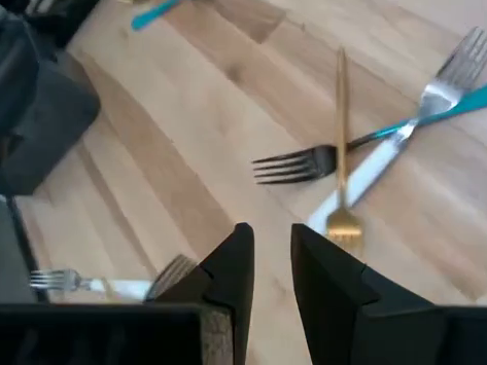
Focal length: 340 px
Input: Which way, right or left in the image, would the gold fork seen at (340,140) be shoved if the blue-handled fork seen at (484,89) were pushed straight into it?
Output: left
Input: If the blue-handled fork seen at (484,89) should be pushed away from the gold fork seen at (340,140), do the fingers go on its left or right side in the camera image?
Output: left
